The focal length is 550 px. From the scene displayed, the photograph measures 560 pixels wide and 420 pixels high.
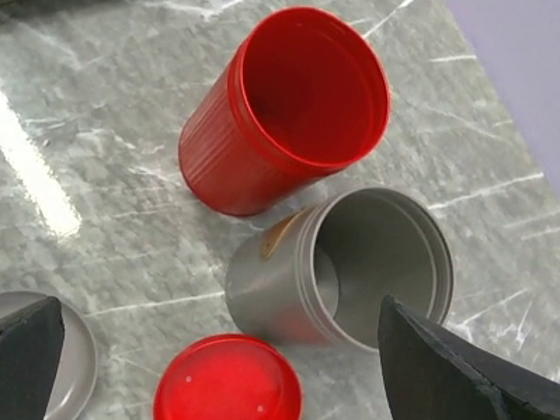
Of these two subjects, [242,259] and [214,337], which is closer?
[214,337]

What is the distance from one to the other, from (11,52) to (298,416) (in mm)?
362

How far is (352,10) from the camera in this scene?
0.575 metres

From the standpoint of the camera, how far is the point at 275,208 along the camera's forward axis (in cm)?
49.2

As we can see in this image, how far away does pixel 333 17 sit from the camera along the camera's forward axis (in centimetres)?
36.9

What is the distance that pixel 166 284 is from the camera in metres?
0.439

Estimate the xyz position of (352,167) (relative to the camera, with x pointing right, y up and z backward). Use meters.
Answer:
(0.068, 0.039, -0.535)

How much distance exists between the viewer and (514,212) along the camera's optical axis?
0.607 meters

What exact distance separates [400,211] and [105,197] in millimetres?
227

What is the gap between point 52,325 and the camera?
0.451ft

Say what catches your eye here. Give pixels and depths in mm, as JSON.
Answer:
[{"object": "grey metal cup", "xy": [289, 291], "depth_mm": 345}, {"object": "lunch box", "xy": [253, 156], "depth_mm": 355}]

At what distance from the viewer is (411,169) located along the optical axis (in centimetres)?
56.4

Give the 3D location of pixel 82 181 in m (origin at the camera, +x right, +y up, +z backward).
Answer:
(-0.157, 0.022, -0.429)

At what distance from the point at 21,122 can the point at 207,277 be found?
0.191 metres

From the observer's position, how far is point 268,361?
1.375 ft

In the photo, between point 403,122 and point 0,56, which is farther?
point 403,122

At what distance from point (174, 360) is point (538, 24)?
0.473 meters
